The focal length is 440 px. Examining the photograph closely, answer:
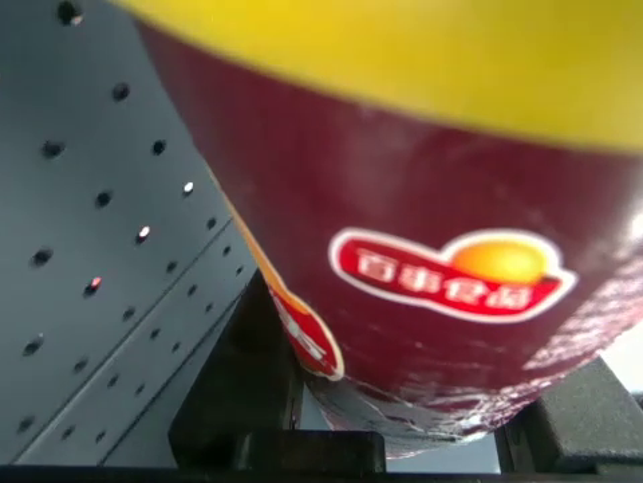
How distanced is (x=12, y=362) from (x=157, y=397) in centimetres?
9.0

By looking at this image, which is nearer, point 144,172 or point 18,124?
point 18,124

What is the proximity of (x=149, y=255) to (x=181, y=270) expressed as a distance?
0.075 ft

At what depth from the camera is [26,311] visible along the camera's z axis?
14.0cm

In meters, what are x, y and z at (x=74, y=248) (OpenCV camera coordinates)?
(-0.078, 0.002, 0.143)

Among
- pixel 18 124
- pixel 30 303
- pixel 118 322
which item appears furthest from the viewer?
pixel 118 322

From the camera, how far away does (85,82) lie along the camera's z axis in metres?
0.120

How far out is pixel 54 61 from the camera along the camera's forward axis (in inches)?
4.40

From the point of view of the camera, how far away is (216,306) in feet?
0.764

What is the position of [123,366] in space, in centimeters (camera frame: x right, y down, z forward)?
(-8.4, 5.4, 19.2)

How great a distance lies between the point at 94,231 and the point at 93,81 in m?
0.048

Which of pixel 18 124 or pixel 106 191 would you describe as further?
pixel 106 191

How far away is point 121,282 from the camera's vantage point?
0.549 feet

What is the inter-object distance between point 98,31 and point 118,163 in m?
0.038

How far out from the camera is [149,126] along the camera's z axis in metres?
0.143

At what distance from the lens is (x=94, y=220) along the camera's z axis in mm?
144

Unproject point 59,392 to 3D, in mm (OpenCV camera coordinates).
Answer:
(-97, 56, 169)

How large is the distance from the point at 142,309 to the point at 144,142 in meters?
0.074

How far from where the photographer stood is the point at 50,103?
4.56 inches

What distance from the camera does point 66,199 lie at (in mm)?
132

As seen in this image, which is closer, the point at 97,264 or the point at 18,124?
the point at 18,124

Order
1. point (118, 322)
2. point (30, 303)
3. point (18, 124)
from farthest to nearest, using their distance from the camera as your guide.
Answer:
point (118, 322)
point (30, 303)
point (18, 124)
